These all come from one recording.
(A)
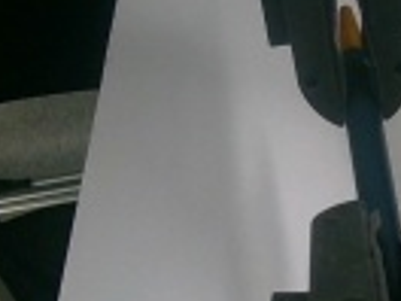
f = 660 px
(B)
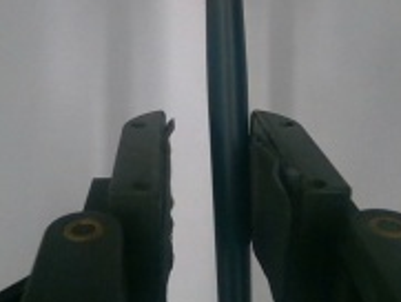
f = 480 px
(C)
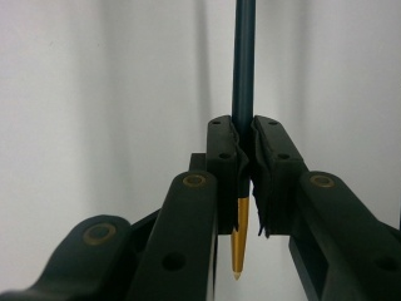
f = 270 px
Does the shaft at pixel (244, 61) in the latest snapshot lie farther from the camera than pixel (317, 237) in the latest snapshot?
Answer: Yes
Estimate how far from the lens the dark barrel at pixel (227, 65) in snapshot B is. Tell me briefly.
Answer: About 8.6 cm from the camera.
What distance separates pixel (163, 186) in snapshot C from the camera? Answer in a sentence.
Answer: That's 17.4 cm.
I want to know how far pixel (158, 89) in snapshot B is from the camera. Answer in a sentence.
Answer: I'd estimate 16.3 cm.
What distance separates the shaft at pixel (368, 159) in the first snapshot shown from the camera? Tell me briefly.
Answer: 11.6 cm.
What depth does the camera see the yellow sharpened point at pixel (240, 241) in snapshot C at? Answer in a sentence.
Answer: Its depth is about 10.2 cm.
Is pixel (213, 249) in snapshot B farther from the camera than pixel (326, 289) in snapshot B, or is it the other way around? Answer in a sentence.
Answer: Pixel (213, 249) in snapshot B sits farther back.
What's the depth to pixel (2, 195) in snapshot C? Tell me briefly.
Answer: Somewhere near 19.0 cm.
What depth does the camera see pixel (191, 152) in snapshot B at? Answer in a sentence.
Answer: The depth is 16.3 cm.
